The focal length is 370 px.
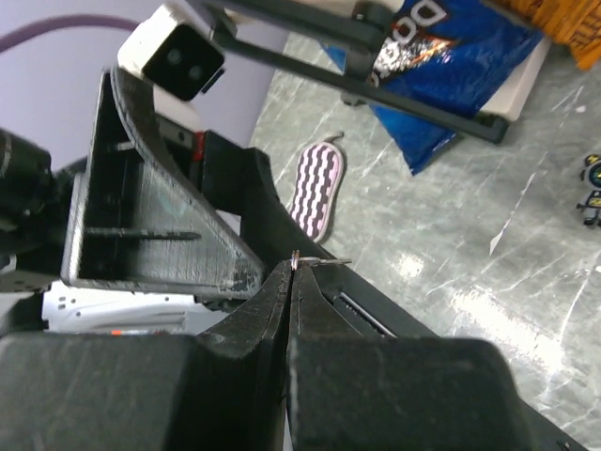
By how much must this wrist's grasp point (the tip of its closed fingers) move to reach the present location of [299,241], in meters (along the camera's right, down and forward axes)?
(0.000, -0.007, 0.089)

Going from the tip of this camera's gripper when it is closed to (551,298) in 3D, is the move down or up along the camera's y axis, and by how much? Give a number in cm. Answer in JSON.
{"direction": "down", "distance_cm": 4.8}

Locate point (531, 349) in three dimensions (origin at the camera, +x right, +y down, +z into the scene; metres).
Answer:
(0.202, 0.113, 0.330)

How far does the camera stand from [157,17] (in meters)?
0.209

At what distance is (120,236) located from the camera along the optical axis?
16.0cm

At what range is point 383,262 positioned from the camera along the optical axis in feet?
1.507

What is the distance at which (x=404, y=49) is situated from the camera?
0.384m

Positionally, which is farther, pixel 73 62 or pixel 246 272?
pixel 73 62

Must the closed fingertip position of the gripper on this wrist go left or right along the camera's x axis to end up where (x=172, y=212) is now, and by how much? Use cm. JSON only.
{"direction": "left", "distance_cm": 5.2}

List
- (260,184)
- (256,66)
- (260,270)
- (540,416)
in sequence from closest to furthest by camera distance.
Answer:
(260,270)
(260,184)
(540,416)
(256,66)

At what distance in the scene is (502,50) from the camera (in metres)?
0.337

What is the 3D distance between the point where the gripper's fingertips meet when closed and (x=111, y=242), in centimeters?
8.3

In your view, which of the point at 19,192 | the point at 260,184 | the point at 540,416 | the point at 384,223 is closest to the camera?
the point at 19,192

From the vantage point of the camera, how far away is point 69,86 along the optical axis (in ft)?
1.806

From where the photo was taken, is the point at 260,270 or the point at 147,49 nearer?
the point at 260,270

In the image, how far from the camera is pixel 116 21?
55.1cm

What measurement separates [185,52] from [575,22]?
320mm

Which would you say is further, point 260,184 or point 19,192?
point 260,184

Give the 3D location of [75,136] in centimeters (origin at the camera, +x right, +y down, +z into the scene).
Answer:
(-36.9, -13.8, 58.1)

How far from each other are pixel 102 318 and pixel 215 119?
40.7 centimetres

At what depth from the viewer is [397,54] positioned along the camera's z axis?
0.390 m

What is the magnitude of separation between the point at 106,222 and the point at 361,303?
1.219 ft

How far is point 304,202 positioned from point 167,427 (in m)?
0.529

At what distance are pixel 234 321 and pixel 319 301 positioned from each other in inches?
0.99

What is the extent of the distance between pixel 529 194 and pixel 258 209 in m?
0.264

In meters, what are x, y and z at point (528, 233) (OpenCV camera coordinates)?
(0.208, 0.009, 0.346)

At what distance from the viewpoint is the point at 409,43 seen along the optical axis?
1.245 feet
